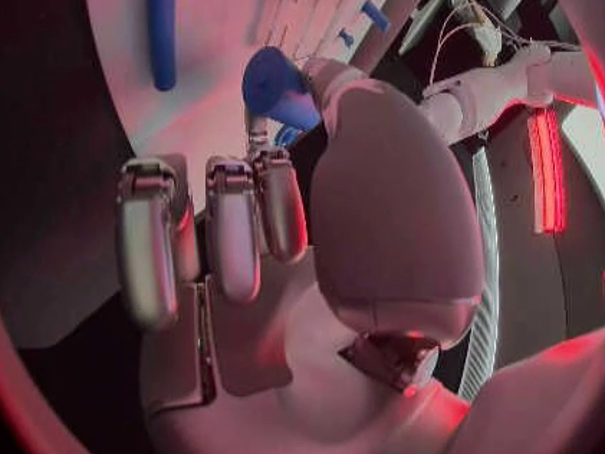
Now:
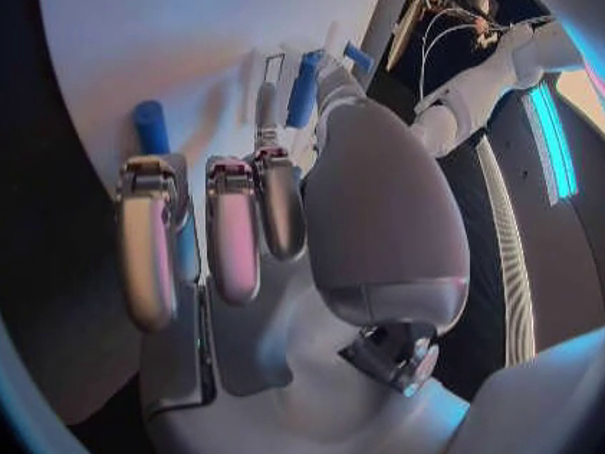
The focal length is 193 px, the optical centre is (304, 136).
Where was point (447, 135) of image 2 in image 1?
[451, 126]
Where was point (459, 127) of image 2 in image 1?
[464, 122]
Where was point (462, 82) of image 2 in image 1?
[473, 79]
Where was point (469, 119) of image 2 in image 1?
[475, 118]
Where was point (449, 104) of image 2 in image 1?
[458, 96]
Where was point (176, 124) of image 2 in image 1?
[187, 13]
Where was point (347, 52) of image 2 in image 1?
[365, 8]
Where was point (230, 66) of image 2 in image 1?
out of view
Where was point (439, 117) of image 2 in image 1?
[446, 105]
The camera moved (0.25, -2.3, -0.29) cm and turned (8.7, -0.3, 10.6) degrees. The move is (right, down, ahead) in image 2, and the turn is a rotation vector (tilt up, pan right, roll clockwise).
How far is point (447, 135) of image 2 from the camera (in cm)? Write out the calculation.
Same point in image 1: (451, 126)
Lens distortion: too large to triangulate
Depth by eye: about 31.2 cm
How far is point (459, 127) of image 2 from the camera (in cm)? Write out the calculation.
Same point in image 1: (464, 122)
Lens distortion: too large to triangulate
Depth by eye: about 31.7 cm
